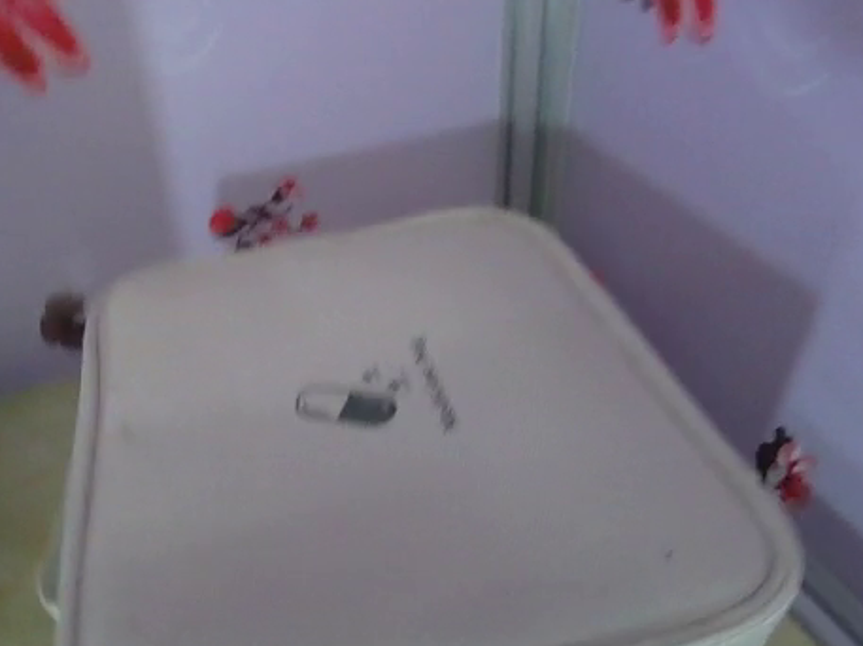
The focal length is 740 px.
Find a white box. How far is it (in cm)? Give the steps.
Pixel: (422, 561)
Edges: (62, 598), (746, 468)
Size in the image = √((746 − 62)² + (598 − 468)²) = 696 px
Actual size ≈ 22.5 cm
Depth = focal length × actual size ÷ size in the image = 740 × 22.5 ÷ 696 = 23.9 cm
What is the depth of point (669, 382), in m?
0.278
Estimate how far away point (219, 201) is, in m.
0.450
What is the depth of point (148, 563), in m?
0.234
